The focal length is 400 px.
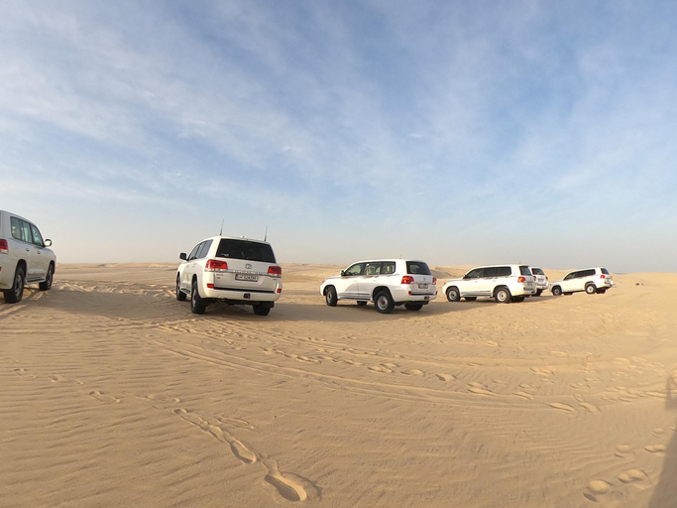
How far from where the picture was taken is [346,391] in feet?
15.8

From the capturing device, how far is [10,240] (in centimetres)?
896

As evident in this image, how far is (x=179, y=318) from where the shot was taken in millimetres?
9349

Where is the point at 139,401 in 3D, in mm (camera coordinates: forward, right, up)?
(4011, -1978, -1467)

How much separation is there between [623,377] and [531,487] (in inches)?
175

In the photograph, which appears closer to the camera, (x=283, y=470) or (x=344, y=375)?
(x=283, y=470)

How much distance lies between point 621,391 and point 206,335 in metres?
6.78

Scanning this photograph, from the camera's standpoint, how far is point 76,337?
6654 mm

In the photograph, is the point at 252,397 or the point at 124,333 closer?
the point at 252,397

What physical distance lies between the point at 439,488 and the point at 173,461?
6.24 ft

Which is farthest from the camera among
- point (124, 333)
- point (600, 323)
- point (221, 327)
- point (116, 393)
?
point (600, 323)

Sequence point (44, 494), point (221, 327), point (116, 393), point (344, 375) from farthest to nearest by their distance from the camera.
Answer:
point (221, 327) → point (344, 375) → point (116, 393) → point (44, 494)

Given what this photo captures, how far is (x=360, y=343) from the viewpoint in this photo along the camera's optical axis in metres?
7.81

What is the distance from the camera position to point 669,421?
14.6 feet

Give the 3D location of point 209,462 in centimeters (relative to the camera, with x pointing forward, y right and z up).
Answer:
(291, -93, -151)

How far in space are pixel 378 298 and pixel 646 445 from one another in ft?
32.1

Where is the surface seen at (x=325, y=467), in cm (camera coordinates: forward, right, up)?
(297, -9, -159)

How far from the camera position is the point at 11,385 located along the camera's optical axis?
14.0 feet

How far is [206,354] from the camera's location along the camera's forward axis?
6168mm

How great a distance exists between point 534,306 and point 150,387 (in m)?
14.3

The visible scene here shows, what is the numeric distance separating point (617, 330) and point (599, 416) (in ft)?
23.9

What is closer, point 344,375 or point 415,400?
point 415,400

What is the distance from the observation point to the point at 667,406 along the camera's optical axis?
4.94 metres
